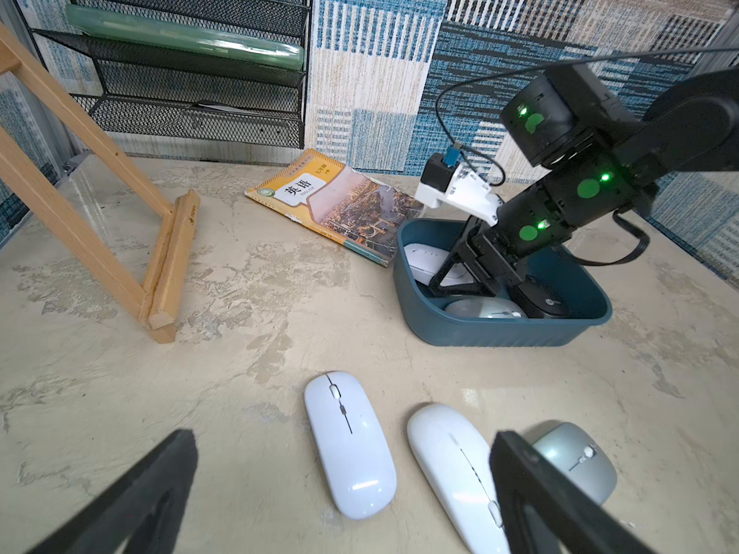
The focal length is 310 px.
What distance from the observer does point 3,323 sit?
0.910ft

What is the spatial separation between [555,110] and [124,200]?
1.787 feet

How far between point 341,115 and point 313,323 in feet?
1.322

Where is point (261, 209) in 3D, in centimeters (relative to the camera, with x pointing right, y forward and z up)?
(-17.1, 47.6, 10.0)

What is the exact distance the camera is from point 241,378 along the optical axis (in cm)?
29.1

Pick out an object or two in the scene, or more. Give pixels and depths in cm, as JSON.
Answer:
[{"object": "black mouse", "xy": [547, 305], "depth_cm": 40.2}, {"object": "white mouse", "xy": [422, 259], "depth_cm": 41.8}, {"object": "dark teal storage box", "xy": [493, 331], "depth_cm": 34.9}]

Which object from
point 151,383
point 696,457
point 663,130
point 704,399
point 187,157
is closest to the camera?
point 663,130

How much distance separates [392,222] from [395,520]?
356 mm

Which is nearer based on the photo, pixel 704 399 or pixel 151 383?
pixel 151 383

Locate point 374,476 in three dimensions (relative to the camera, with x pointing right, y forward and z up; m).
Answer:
(0.003, 0.242, -0.143)

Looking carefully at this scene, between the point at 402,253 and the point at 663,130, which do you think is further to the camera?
the point at 402,253

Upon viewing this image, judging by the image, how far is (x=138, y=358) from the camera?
282mm

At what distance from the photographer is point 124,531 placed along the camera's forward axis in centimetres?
6.0

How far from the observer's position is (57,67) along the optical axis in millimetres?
441

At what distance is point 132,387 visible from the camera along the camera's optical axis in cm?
26.5

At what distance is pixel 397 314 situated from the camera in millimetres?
384

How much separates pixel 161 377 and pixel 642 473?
45.4cm

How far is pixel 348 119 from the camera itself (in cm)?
58.1
